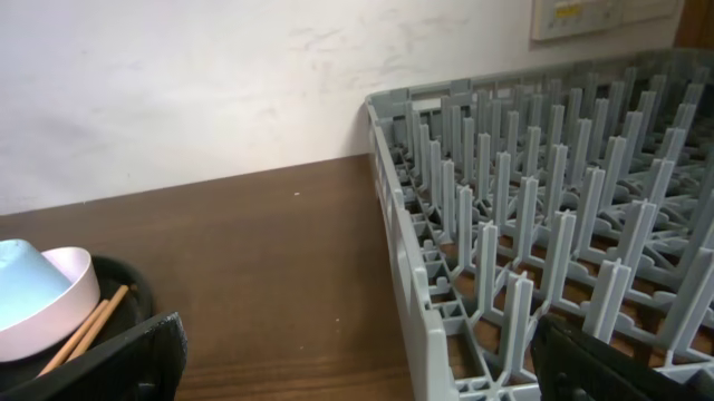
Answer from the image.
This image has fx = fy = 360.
1. how far is the bowl located at x=36, y=333 in front of gripper along the direction its pointing
(in inches)
Still 6.6 inches.
2. how far is the black tray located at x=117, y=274 in front of gripper along the direction its pointing
(in inches)
Still 10.1 inches.
3. What planar nudge makes the fingers point straight at the bowl located at x=36, y=333? (in inches)
11.2 inches to the left and 6.7 inches down, then it's aligned.
4. State the lateral offset of the black tray with respect to the gripper tips. (in inches)
10.5 inches to the left or so.
